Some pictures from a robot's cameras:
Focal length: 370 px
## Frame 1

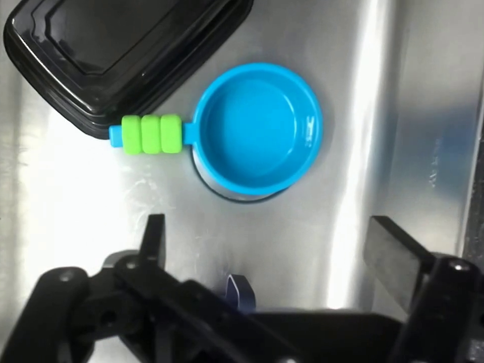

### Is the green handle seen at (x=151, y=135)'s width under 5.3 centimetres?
yes

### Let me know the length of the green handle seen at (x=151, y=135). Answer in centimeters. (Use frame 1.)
My estimate is 6.4 centimetres.

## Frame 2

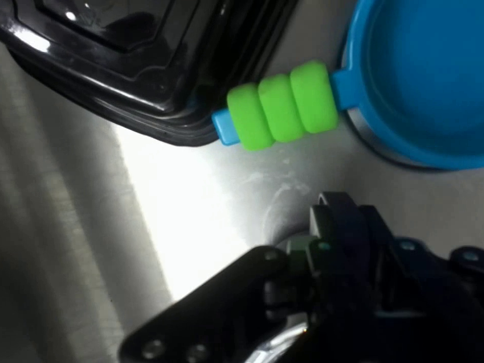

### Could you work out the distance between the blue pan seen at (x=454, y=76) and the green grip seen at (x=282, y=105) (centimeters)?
Roughly 10.4 centimetres in a straight line.

